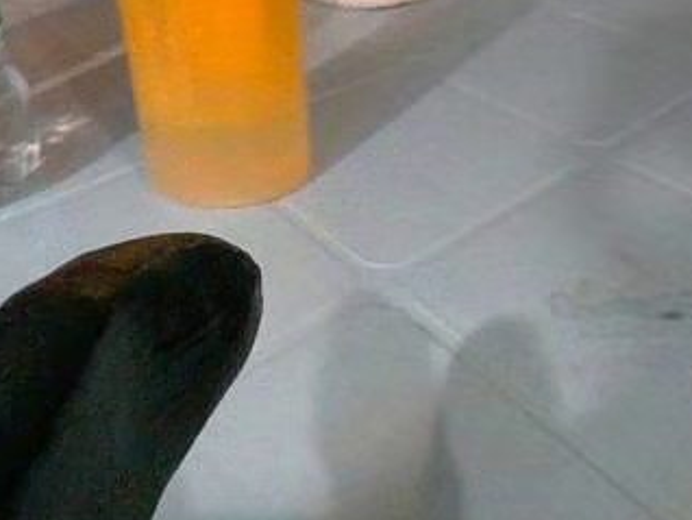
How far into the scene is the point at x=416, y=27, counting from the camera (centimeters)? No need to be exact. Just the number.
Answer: 40
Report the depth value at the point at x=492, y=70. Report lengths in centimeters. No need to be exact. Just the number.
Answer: 35
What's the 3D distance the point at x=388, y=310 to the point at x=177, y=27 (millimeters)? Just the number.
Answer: 97
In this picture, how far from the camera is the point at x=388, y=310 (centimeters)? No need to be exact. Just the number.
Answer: 22
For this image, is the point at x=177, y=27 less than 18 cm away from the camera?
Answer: no
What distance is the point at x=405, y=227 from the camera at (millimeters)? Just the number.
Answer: 252
